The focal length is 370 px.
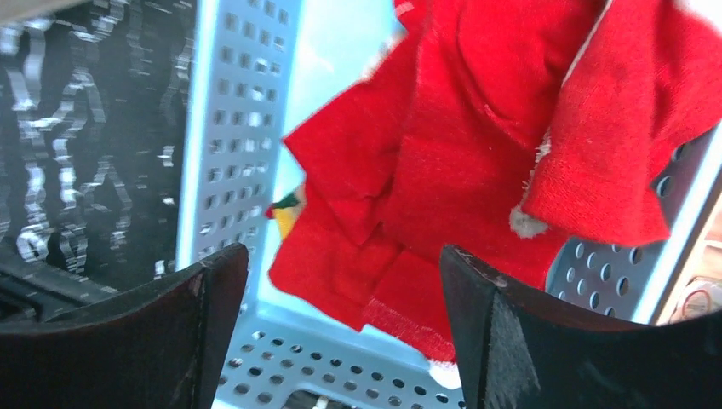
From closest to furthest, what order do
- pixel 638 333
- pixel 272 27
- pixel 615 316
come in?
pixel 638 333 < pixel 615 316 < pixel 272 27

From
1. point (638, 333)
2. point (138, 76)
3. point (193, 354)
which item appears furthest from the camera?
point (138, 76)

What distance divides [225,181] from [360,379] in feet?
0.494

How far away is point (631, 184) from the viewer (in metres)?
0.134

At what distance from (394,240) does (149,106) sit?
0.207m

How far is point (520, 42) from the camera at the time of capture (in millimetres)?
160

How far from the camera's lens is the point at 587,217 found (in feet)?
0.464

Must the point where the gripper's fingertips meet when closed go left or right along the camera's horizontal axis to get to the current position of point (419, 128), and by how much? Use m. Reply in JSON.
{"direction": "right", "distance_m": 0.036}

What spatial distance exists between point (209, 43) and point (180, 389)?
14.1cm

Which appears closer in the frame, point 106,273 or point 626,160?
point 626,160

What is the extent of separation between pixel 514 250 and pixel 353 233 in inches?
3.67

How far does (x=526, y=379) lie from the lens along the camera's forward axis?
7.4cm

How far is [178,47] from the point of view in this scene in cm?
25.7

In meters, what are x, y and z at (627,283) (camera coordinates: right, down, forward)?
(0.113, 0.032, 0.155)

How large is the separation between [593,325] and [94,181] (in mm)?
352

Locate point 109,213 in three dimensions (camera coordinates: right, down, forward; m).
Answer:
(-0.208, 0.004, 0.301)

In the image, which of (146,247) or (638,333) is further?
(146,247)

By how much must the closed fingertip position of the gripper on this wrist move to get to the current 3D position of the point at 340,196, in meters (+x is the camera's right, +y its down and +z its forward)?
(-0.005, -0.025, 0.072)

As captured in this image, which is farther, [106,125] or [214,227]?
[106,125]

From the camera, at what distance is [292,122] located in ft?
0.802

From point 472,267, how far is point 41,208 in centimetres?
37.4

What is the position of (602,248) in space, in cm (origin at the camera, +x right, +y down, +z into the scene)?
(11.6, 1.9, 17.7)

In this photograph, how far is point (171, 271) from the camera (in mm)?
299

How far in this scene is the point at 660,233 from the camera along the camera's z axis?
0.137 meters

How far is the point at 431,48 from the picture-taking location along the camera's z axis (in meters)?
0.169

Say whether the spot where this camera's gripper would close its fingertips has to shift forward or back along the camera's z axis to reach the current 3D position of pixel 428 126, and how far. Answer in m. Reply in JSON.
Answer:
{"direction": "forward", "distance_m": 0.031}

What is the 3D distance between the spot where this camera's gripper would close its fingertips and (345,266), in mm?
91
